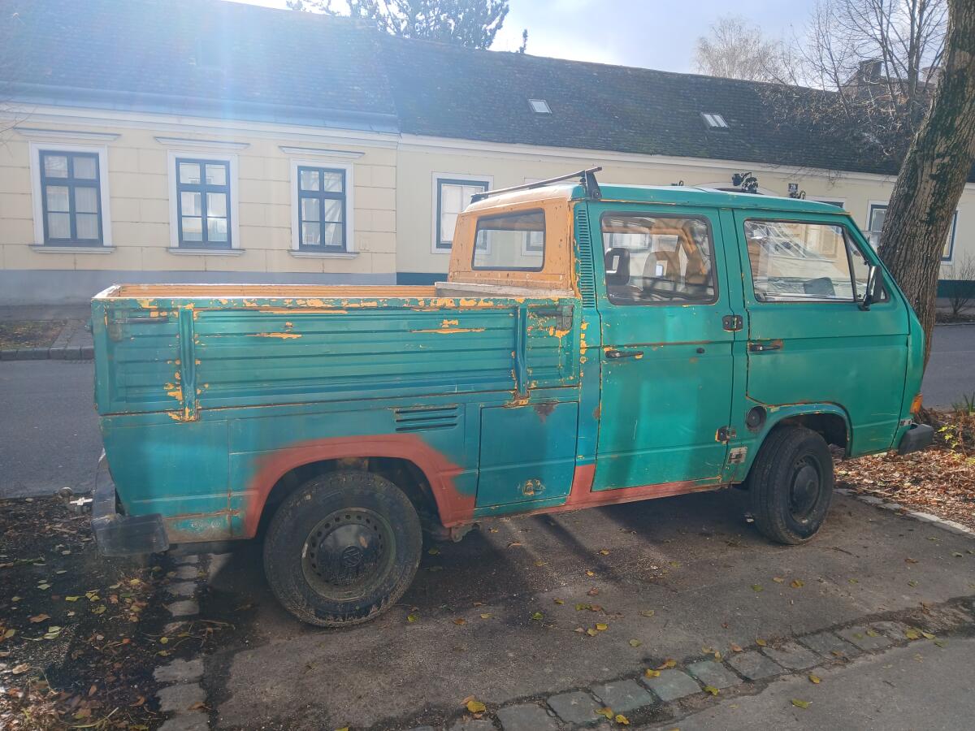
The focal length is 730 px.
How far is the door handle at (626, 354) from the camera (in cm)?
329.8
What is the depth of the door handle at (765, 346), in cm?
362.8
